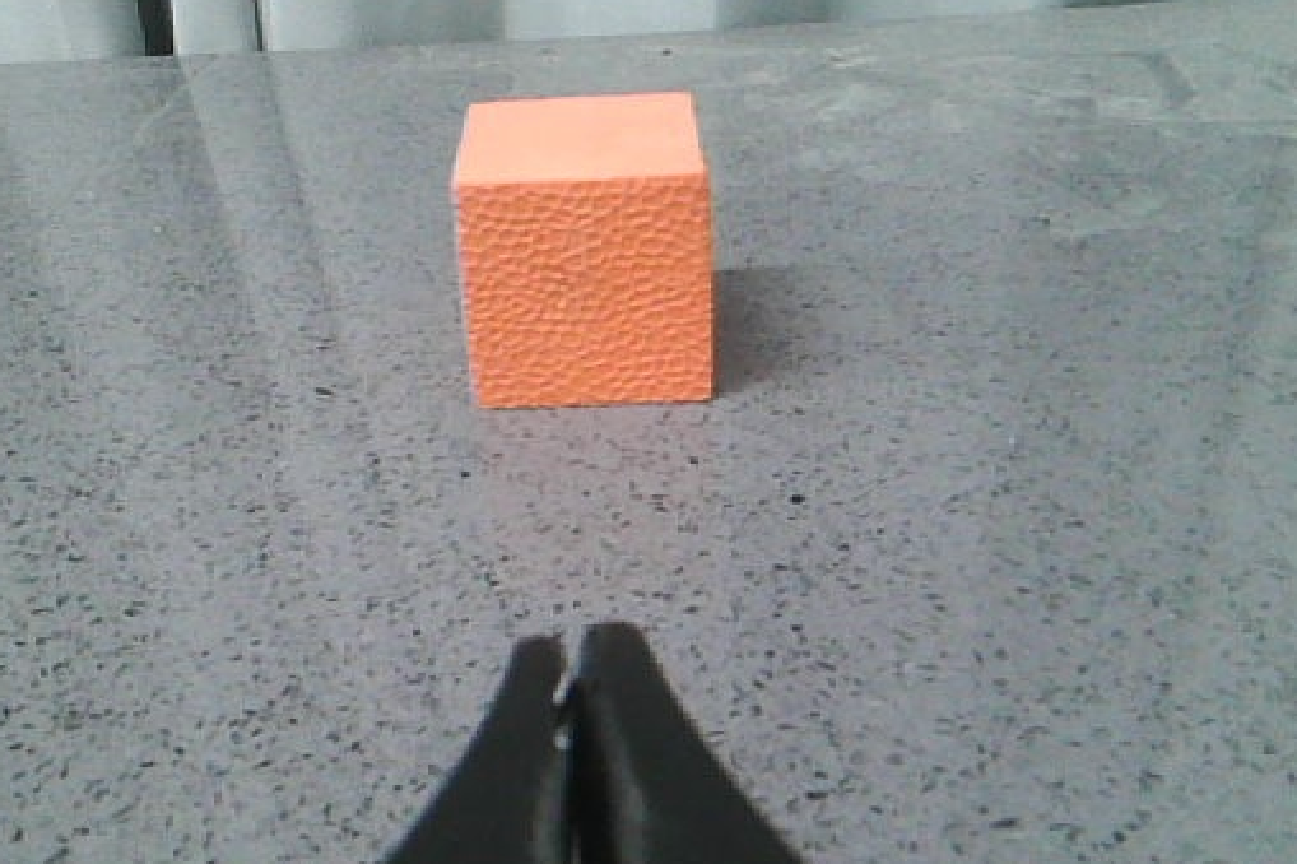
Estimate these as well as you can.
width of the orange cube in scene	0.058 m.
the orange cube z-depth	0.293 m.
